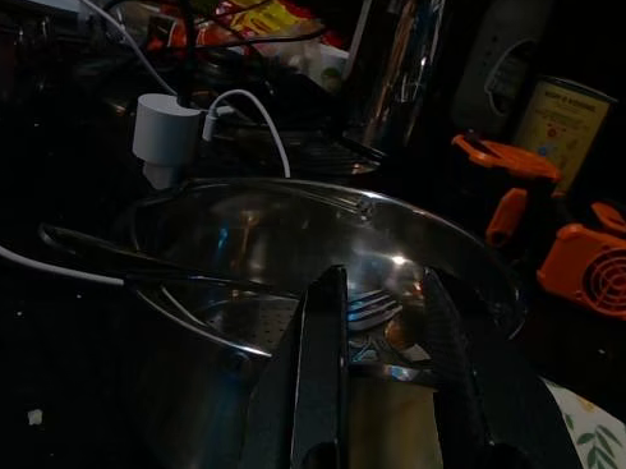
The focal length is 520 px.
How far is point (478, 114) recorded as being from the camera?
42.9 cm

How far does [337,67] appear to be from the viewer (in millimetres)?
646

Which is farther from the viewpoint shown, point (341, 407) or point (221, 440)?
point (221, 440)

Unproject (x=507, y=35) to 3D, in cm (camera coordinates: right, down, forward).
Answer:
(15.8, -16.2, 40.5)

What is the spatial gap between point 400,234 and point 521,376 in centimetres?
16.2

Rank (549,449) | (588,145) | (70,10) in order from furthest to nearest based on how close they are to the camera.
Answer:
1. (70,10)
2. (588,145)
3. (549,449)

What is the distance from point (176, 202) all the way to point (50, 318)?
74mm

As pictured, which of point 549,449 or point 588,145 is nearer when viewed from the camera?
point 549,449

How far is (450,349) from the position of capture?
86 millimetres

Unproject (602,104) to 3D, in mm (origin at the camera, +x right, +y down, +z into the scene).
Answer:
(252, -113, 433)

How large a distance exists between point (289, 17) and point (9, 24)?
0.334m

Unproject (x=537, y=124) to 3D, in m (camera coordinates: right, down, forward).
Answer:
(0.204, -0.100, 0.458)

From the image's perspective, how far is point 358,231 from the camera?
0.242 m

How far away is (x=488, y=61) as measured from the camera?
1.350ft

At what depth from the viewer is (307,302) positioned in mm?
92

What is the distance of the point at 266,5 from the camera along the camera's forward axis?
0.716 m

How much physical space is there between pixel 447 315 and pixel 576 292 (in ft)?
1.038

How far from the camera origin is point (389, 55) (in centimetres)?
42.4

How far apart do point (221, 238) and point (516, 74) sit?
1.073 feet

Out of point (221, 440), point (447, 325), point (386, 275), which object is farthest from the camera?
point (386, 275)

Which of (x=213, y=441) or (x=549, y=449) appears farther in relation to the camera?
(x=213, y=441)

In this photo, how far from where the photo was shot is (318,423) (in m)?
0.068

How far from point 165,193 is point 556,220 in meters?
0.283
